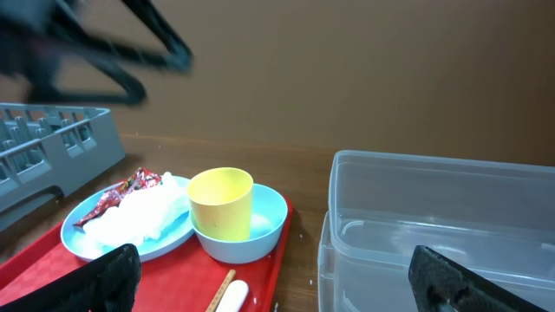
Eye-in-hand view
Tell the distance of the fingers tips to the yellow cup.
26.6 cm
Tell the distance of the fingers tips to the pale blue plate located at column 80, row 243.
35.6 cm
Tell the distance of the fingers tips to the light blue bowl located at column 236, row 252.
23.1 cm
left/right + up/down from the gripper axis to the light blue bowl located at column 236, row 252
left: 4.4 cm; down: 15.5 cm
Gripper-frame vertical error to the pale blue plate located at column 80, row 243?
down: 17.2 cm
